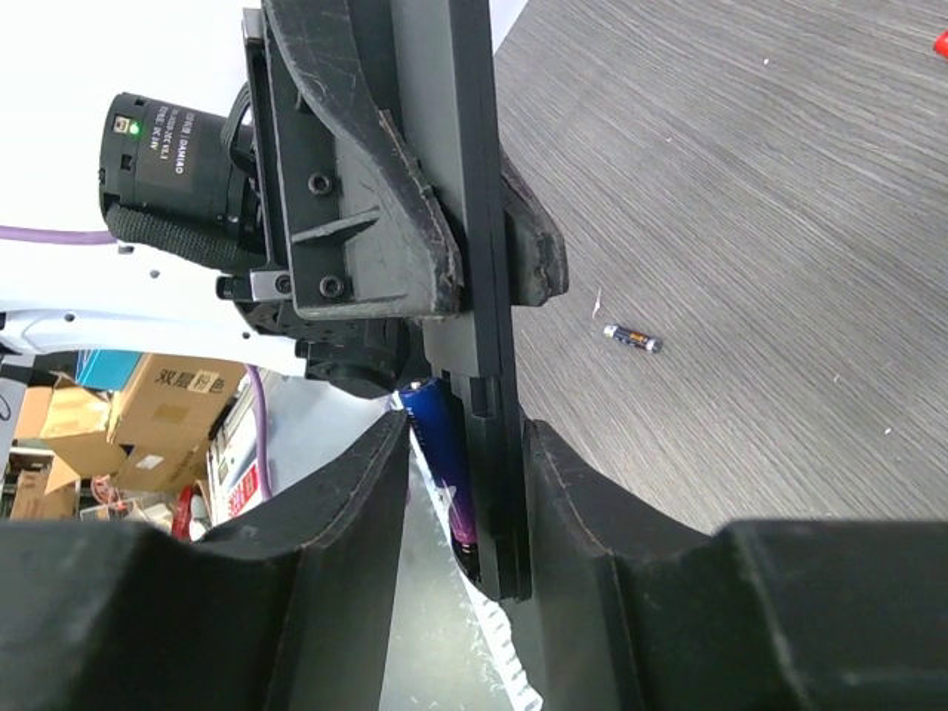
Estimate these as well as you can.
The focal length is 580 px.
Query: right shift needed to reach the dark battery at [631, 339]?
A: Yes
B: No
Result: A
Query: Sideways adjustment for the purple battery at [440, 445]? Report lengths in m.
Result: Left 0.006 m.
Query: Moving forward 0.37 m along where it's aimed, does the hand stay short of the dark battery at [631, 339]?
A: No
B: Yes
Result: A
